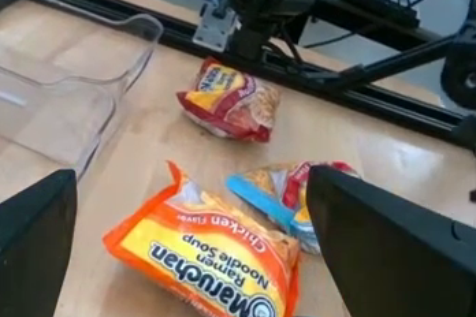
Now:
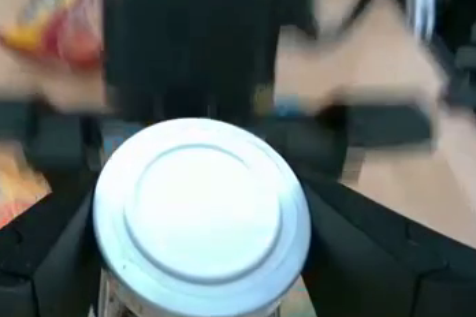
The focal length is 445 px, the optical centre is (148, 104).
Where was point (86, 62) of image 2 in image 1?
[242, 132]
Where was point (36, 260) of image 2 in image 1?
on the gripper
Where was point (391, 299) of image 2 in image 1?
on the gripper
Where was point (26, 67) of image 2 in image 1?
[188, 123]
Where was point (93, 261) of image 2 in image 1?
on the gripper
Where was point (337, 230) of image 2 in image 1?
on the gripper
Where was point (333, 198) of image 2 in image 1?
on the gripper
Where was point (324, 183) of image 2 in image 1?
on the gripper
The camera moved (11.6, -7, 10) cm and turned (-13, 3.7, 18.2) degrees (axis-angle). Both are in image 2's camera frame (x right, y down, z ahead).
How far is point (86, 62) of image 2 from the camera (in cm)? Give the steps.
In image 1: (242, 132)
Lens distortion: small
With the camera's turn undone = (242, 132) rotated by (13, -3.7, -18.2) degrees = (202, 6)
Disparity in x = 202 - 86 = 116 px
Pixels from centre = 202 - 148 = 54 px
Depth = (focal length × move right - pixels from centre × move ahead) / disparity = (445 × 11.6 - 54 × 10) / 116 = (5162 - 540) / 116 = 4622 / 116 = 39.8 cm
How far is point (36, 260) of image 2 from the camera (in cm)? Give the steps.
In image 1: it moves with the camera, so can't triangulate
Depth ≈ 6.3 cm
